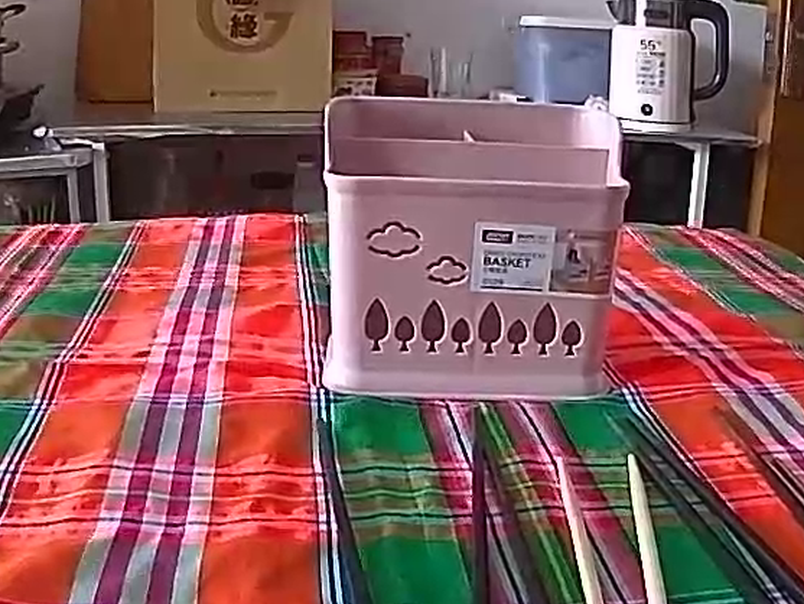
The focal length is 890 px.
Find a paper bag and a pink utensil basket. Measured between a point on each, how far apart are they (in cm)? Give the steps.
Paper bag: at (241, 36), depth ≈ 143.8 cm
Pink utensil basket: at (474, 220), depth ≈ 41.3 cm
Offset across the image ≈ 56.7 cm
Depth offset = 143.8 − 41.3 = 102.5 cm
Total distance = √(offset across the image² + depth offset²) = √(56.7² + 102.5²) = 117.1 cm
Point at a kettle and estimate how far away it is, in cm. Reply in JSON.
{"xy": [650, 75], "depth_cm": 135.0}
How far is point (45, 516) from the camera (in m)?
0.332
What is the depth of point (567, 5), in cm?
171.7
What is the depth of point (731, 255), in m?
0.715
